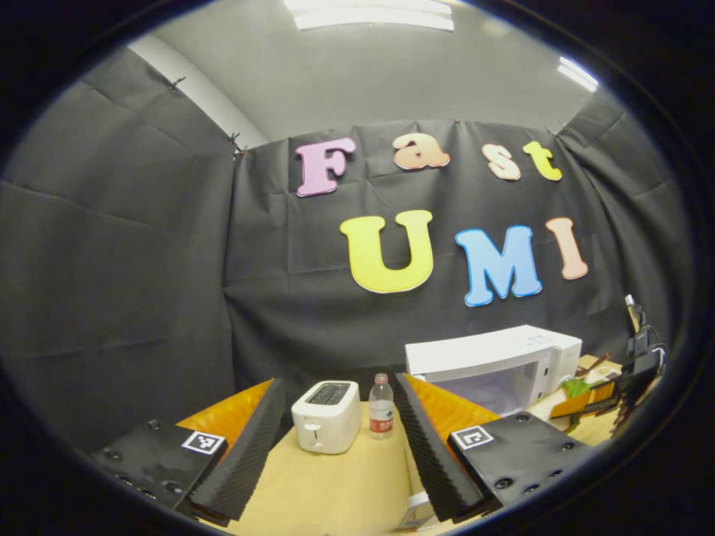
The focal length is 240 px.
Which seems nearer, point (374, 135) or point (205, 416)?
point (205, 416)

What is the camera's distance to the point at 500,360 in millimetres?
410

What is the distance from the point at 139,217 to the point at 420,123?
54.93 inches

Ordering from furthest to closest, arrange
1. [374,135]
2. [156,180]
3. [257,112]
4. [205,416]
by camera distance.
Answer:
[257,112]
[374,135]
[156,180]
[205,416]

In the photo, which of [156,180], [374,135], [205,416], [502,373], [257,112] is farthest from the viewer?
[257,112]

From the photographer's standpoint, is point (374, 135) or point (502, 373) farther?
point (374, 135)

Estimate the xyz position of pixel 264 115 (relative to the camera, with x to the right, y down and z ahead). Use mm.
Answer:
(-1012, -2015, 2063)

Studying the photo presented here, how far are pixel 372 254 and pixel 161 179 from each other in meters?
0.848

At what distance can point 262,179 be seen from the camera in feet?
3.373

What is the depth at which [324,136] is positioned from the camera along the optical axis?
1.114 m

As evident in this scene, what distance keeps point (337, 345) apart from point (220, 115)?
2449 millimetres

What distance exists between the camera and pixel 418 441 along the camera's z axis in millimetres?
77

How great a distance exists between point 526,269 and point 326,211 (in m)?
0.876

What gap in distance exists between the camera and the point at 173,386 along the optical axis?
47.1cm

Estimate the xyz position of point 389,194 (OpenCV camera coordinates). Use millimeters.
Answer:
(137, -348, 951)

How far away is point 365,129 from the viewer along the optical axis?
1098 millimetres

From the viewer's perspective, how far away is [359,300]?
824 mm

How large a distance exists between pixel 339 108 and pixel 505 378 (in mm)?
2841

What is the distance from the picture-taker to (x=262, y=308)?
0.830 metres

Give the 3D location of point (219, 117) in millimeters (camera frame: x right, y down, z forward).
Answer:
(-1256, -1649, 1533)

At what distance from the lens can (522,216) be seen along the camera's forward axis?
0.850 m

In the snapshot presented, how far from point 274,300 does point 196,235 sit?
1.360 feet
